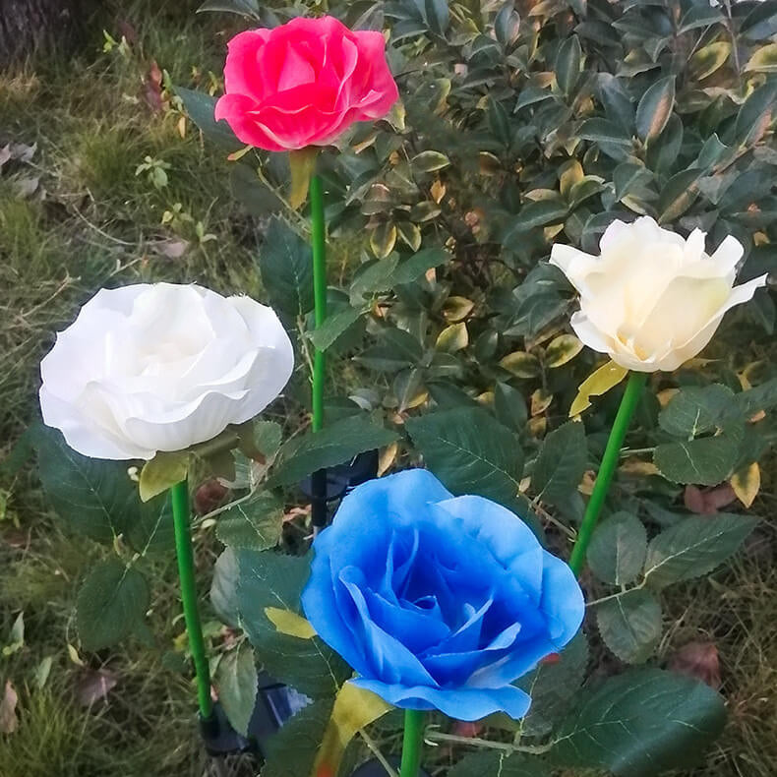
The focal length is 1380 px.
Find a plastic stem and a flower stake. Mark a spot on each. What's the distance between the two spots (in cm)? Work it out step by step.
Plastic stem: pixel (319, 354), depth ≈ 72.0 cm
Flower stake: pixel (301, 122), depth ≈ 61.1 cm
Gap across the image ≈ 10.0 cm
Depth gap = 72.0 - 61.1 = 10.9 cm
Straight-line distance = √(gap across the image² + depth gap²) = √(10.0² + 10.9²) = 14.8 cm
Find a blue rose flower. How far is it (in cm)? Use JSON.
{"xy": [438, 597], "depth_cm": 47.6}
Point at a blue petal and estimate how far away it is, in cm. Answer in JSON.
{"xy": [451, 699], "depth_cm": 45.0}
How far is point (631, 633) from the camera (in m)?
0.657
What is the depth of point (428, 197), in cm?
88.7
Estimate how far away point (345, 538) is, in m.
0.470
